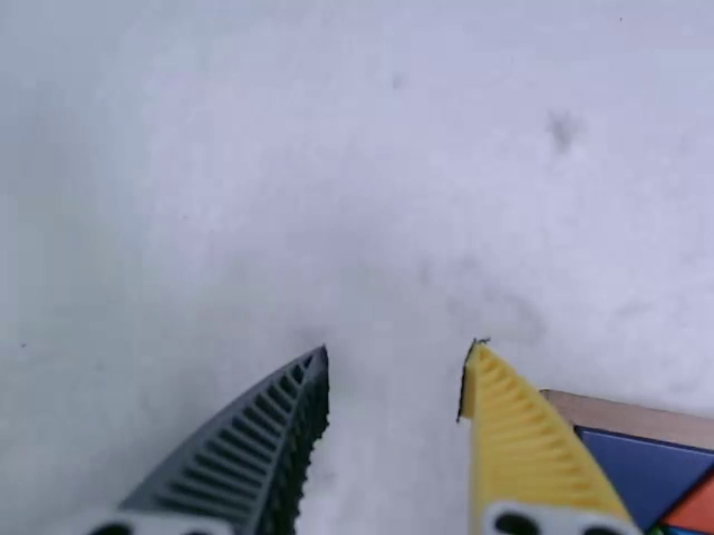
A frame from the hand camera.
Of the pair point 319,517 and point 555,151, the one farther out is point 555,151.
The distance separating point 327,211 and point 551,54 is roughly 10 cm.
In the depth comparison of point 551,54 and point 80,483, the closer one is point 80,483.
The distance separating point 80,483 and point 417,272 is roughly 11 cm.
